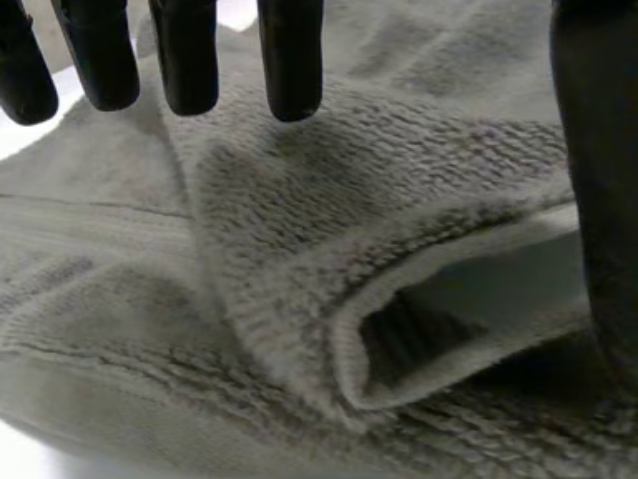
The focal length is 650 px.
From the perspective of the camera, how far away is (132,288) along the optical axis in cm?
20.9

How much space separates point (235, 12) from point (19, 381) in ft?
1.840

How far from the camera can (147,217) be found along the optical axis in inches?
10.49

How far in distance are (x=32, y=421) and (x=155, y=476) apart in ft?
0.162

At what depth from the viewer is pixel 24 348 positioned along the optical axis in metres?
0.195

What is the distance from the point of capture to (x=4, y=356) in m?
0.199

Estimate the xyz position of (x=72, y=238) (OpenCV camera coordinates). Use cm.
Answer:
(-10.2, 0.0, 26.8)

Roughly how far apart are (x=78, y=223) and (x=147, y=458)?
0.155 m

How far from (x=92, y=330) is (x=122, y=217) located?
3.62 inches

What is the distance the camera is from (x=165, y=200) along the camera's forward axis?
273 millimetres

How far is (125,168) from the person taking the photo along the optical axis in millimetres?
320

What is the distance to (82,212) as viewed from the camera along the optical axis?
0.292 m

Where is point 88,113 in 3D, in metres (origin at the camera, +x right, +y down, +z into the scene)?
(-0.142, -0.077, 0.404)

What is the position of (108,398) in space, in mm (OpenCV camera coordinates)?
(-54, 41, 163)

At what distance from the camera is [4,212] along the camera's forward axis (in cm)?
32.1

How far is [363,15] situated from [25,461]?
292 millimetres

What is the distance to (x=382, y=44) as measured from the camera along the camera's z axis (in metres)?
0.326
